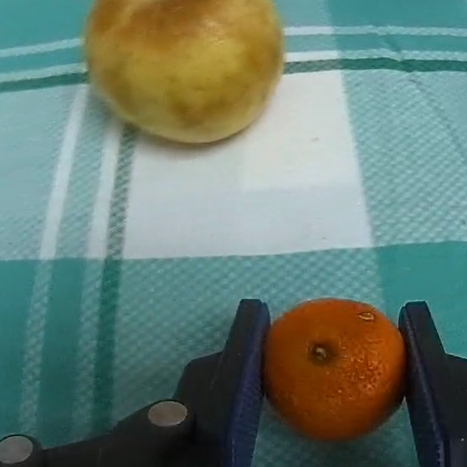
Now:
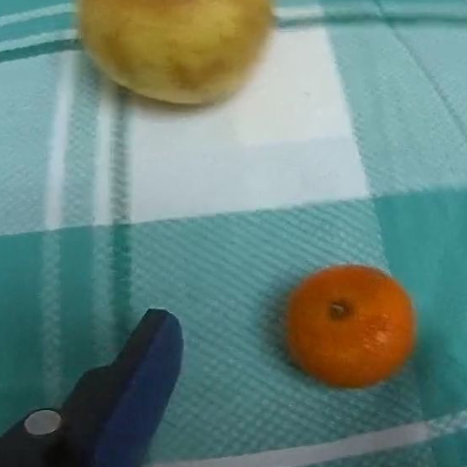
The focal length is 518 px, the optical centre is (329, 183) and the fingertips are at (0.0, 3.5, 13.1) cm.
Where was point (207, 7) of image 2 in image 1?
[208, 43]
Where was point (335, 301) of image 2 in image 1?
[318, 342]
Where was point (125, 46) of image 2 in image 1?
[127, 80]
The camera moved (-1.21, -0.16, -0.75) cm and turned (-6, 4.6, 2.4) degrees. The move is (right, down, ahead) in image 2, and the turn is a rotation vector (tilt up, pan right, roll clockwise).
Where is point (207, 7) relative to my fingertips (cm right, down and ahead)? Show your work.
In image 1: (208, 43)
Lens distortion: significant, but it mostly cancels in the depth
With the camera's turn undone = (208, 43) rotated by (6, -4.6, -2.4) degrees = (151, -15)
Shift in x = 151 - 207 = -56 px
Pixels from centre = 151 - 329 = -178 px
Depth = (focal length * move right - pixels from centre * move ahead) / shift = (518 * (-1.21) - (-178) * (-0.75)) / (-56) = (-626.78 - 133.5) / (-56) = -760.28 / (-56) = 13.6 cm
Right of the camera ~ -3.4 cm
Down from the camera ~ -4.9 cm
From the fingertips = (right, down, depth) - fingertips = (-3.4, -4.9, 13.6) - (0.0, 3.5, 13.1) = (-3.4, -8.4, 0.5) cm
Is that point where the fingertips would close? no
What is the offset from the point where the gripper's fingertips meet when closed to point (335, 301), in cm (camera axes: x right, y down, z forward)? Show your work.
In image 1: (318, 342)
Lens distortion: small
With the camera's turn undone = (318, 342) rotated by (6, -4.6, -2.4) degrees = (282, 286)
Shift in x = 282 - 335 = -53 px
Pixels from centre = 282 - 329 = -47 px
Depth = (focal length * move right - pixels from centre * move ahead) / shift = (518 * (-1.21) - (-47) * (-0.75)) / (-53) = (-626.78 - 35.25) / (-53) = -662.03 / (-53) = 12.5 cm
Right of the camera = (x - centre x) * depth / focal length = (335 - 329) * 12.5 / 518 = 0.1 cm
Down from the camera = (y - centre y) * depth / focal length = (301 - 183) * 12.5 / 518 = 2.8 cm
From the fingertips = (right, down, depth) - fingertips = (0.1, 2.8, 12.5) - (0.0, 3.5, 13.1) = (0.1, -0.7, -0.6) cm
Is that point where the fingertips would close? yes
